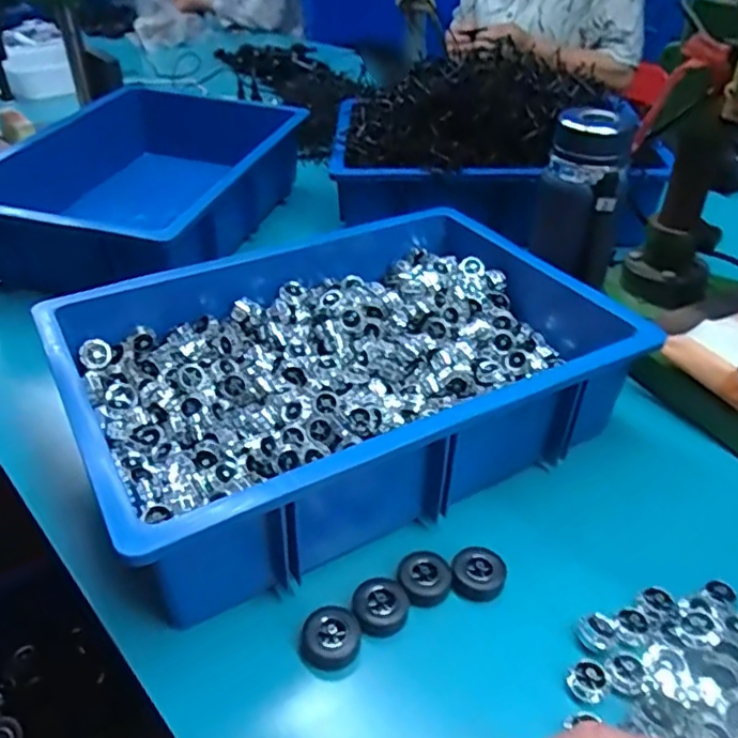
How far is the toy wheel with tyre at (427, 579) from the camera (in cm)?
45.9
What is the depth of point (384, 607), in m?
0.433
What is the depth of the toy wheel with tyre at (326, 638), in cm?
41.9
